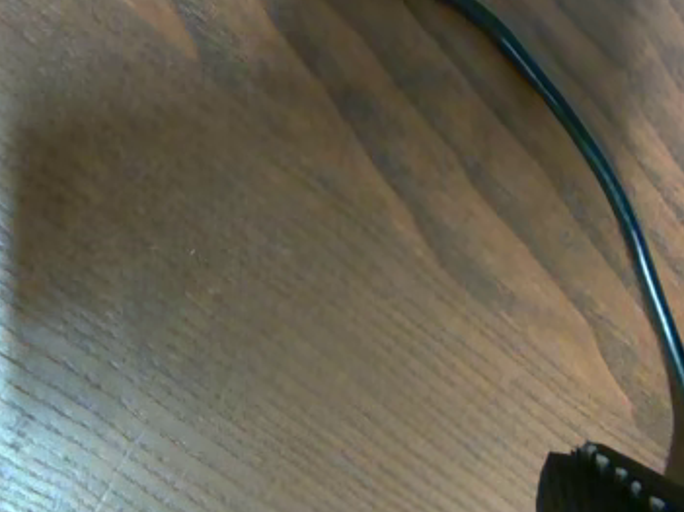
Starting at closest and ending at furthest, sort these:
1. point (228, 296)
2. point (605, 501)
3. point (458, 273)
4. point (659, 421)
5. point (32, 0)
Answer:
point (605, 501), point (32, 0), point (228, 296), point (458, 273), point (659, 421)

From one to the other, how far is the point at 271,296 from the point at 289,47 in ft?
0.196

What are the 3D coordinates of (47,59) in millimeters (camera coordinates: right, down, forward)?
(-64, -43, 130)

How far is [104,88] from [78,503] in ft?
0.330

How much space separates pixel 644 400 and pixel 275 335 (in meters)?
0.117

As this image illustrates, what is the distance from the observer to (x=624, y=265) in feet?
0.627

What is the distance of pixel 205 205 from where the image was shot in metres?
0.147

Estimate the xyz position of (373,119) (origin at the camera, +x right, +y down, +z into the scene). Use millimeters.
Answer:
(7, -33, 158)

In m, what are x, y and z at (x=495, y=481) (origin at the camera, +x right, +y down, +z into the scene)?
(0.044, 0.065, 0.190)

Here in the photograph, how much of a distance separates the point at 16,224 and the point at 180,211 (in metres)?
0.037

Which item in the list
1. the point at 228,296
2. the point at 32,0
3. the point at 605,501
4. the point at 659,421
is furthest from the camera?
the point at 659,421

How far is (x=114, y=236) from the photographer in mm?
141

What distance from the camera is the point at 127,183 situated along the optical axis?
0.140 m

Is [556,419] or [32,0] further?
[556,419]

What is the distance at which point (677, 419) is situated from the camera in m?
0.208

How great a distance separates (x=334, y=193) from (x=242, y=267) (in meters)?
0.029

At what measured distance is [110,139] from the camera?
0.450 ft

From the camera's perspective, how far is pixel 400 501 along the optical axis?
18.0 cm

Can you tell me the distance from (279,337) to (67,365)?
2.05 inches

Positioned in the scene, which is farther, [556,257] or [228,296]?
[556,257]

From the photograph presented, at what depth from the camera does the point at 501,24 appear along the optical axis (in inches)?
6.44

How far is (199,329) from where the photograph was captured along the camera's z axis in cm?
15.2

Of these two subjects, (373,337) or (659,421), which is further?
(659,421)
